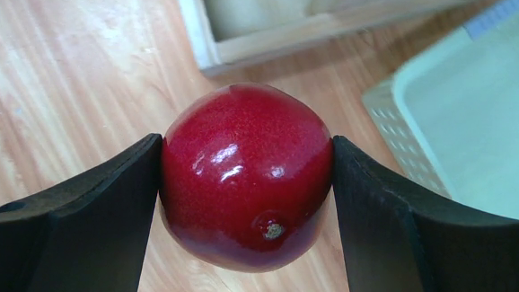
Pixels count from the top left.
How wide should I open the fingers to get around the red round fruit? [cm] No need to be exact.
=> Around 6 cm.
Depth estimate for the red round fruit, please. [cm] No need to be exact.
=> Around 11 cm.
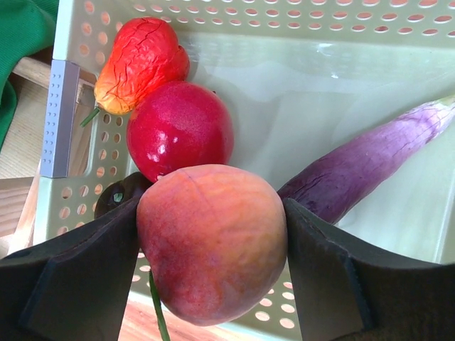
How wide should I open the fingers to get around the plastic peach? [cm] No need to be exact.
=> Around 6 cm.
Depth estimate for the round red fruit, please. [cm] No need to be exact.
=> Around 17 cm.
